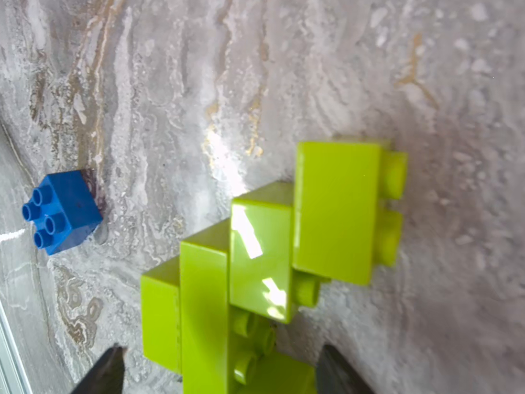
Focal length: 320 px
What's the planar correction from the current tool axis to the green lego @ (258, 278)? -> right by 12 millimeters, up by 23 millimeters
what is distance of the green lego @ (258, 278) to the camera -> ~93 millimeters
